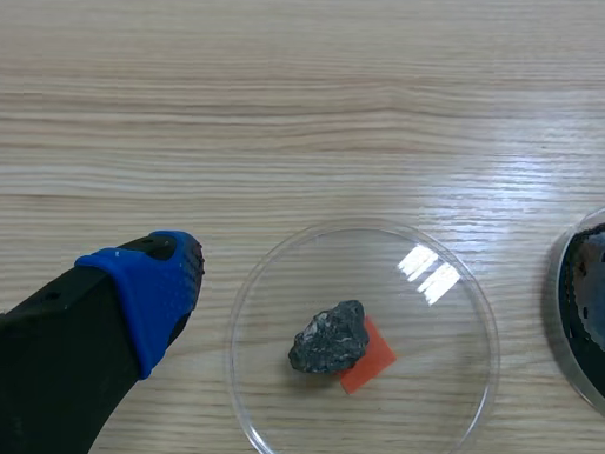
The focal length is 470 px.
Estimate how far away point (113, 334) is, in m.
0.086
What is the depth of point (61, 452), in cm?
7.3
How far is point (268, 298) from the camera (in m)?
0.172
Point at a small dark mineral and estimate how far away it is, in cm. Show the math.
Position in the image: (332, 344)
Edges: (289, 352), (365, 329)
Size in the image = √((365 − 289)² + (352 − 329)²) = 79 px
True size ≈ 2.6 cm
Distance from the camera = focal length × true size / size in the image = 470 × 2.6 / 79 = 15.5 cm
